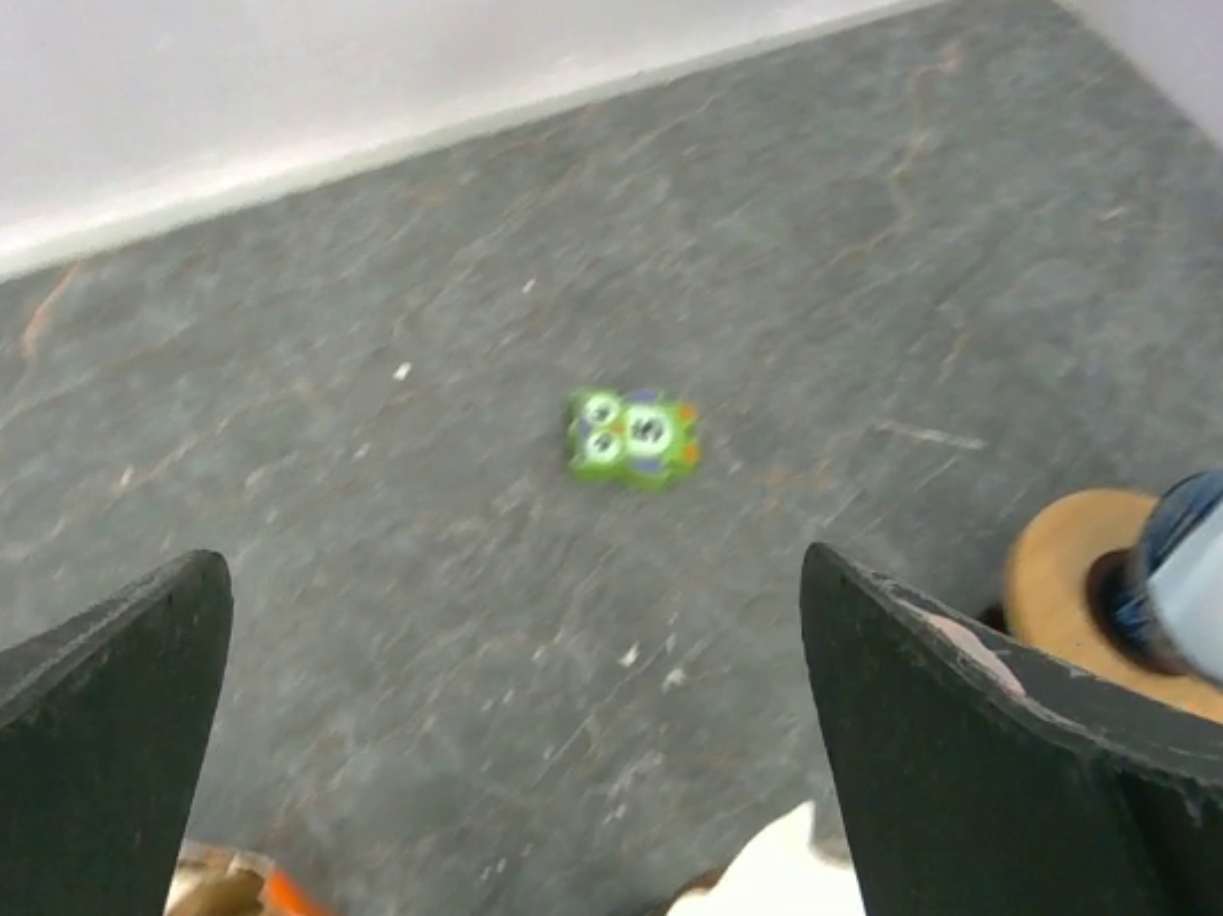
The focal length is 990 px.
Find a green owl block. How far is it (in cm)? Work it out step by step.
Position in the image: (633, 431)
Edge pixels: (569, 438), (697, 438)
Size in the image = 697 − 569 = 128 px
Actual size ≈ 7.1 cm
Distance from the camera = focal length × actual size ÷ size in the image = 990 × 7.1 ÷ 128 = 54.9 cm
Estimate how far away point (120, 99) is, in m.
0.544
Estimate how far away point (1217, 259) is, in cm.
67.6
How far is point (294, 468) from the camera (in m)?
0.531
